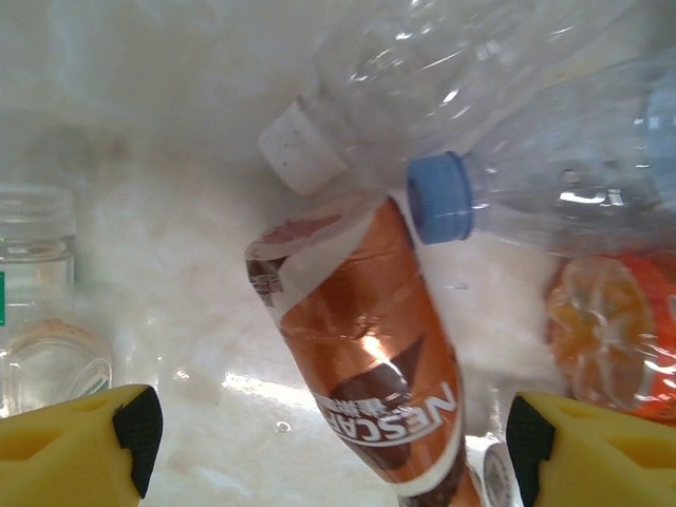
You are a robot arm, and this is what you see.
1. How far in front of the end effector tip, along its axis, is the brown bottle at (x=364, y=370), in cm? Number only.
3.0
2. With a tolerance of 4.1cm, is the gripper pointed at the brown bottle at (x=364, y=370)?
Yes.
